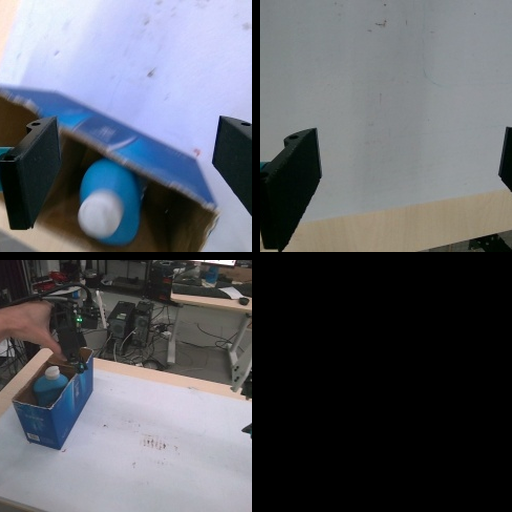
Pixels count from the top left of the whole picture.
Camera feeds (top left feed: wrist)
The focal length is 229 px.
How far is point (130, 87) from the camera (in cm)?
35.0
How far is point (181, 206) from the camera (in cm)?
30.6
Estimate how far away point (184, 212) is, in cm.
28.2
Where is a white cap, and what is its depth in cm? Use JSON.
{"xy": [111, 205], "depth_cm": 17.5}
